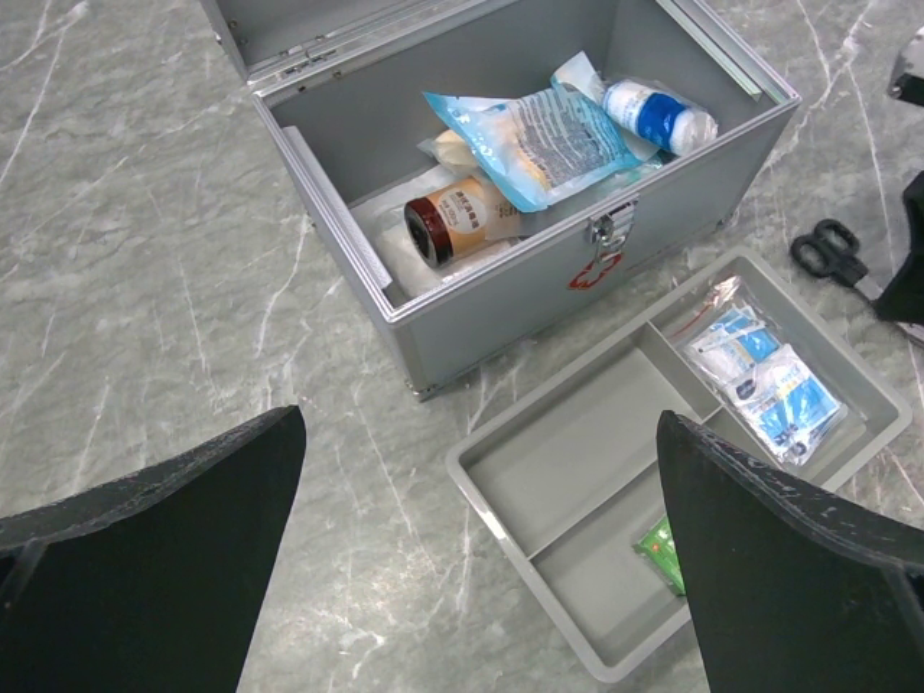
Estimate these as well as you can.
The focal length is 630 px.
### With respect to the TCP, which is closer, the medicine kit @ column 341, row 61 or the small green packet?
small green packet

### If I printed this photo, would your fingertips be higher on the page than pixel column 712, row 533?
yes

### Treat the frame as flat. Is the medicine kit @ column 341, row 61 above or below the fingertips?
above

